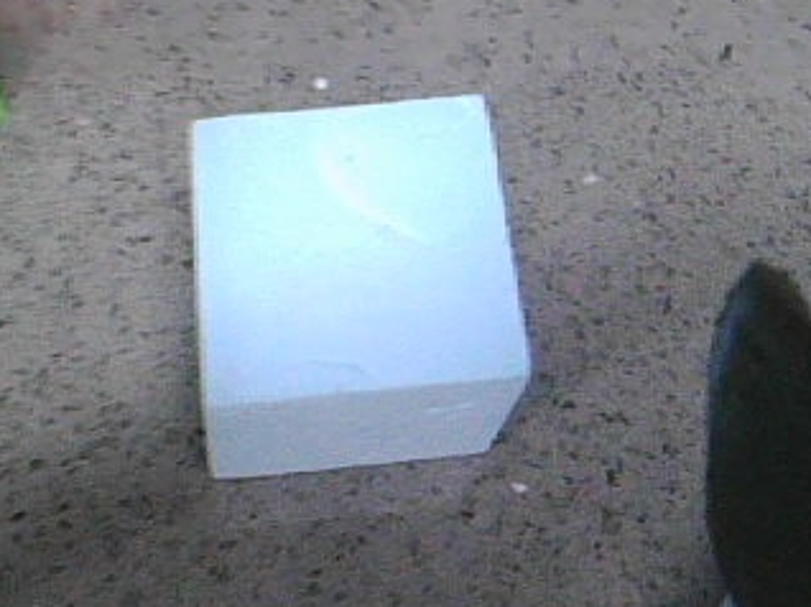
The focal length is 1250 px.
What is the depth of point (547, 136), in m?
0.317
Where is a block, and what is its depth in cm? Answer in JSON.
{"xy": [358, 297], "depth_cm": 23.3}
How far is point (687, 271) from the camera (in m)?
0.300
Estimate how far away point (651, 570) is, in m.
0.268
